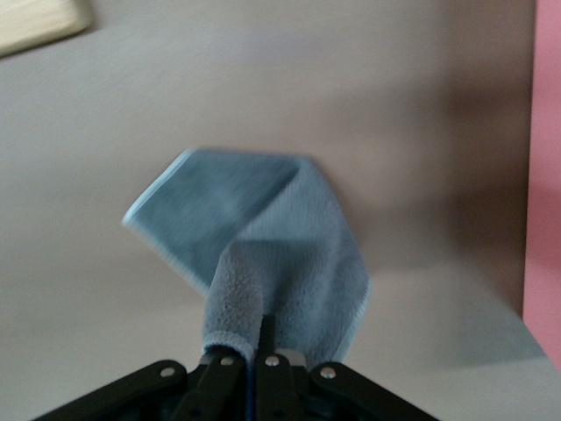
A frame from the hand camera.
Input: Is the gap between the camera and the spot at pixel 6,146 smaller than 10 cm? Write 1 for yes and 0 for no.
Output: 0
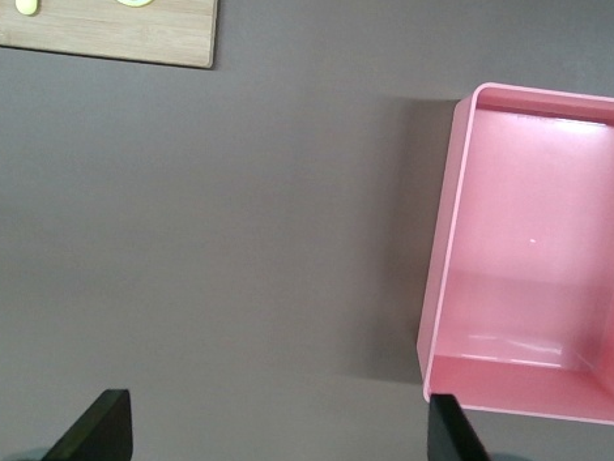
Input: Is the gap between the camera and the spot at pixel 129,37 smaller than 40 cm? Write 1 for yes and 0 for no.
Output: 0
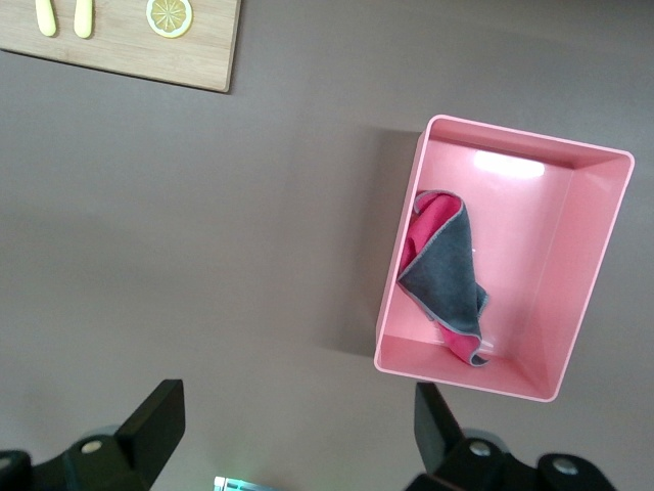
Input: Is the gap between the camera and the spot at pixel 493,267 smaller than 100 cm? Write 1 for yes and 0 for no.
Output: 1
